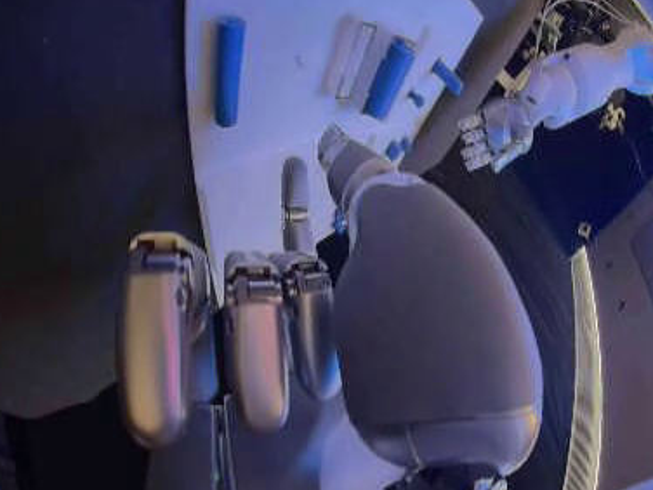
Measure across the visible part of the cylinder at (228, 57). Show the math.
Actual span ≈ 4.8 cm
Opposite edges: (223, 125), (232, 18)
Apparent span = √((232 − 223)² + (125 − 18)²) = 107 px
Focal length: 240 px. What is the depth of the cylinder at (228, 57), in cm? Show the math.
Depth = focal length × actual span ÷ apparent span = 240 × 4.8 ÷ 107 = 10.8 cm
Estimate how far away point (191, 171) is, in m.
0.145
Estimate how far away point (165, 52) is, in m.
0.086
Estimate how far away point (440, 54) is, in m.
0.276
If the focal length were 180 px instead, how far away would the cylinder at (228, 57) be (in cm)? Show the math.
Depth = focal length × actual span ÷ apparent span = 180 × 4.8 ÷ 107 = 8.1 cm
